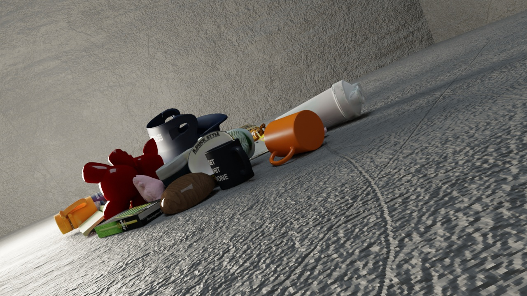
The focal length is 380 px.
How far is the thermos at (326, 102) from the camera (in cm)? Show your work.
Edges: (276, 119), (348, 82)
Real size across the line of sight ≈ 19.5 cm
Size in pixels = sqrt((348 - 276)^2 + (119 - 82)^2) = 81 px
Depth = focal length * real size / size in pixels = 380 * 19.5 / 81 = 91.5 cm
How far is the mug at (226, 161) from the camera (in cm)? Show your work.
Edges: (220, 144), (239, 184)
Real size across the line of sight ≈ 8.3 cm
Size in pixels = sqrt((239 - 220)^2 + (184 - 144)^2) = 44 px
Depth = focal length * real size / size in pixels = 380 * 8.3 / 44 = 71.7 cm
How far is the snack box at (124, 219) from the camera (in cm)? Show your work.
Edges: (95, 230), (160, 209)
Real size across the line of sight ≈ 14.2 cm
Size in pixels = sqrt((160 - 95)^2 + (230 - 209)^2) = 68 px
Depth = focal length * real size / size in pixels = 380 * 14.2 / 68 = 79.4 cm
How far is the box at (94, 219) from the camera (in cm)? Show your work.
Edges: (79, 230), (106, 204)
Real size across the line of sight ≈ 9.7 cm
Size in pixels = sqrt((106 - 79)^2 + (230 - 204)^2) = 37 px
Depth = focal length * real size / size in pixels = 380 * 9.7 / 37 = 99.6 cm
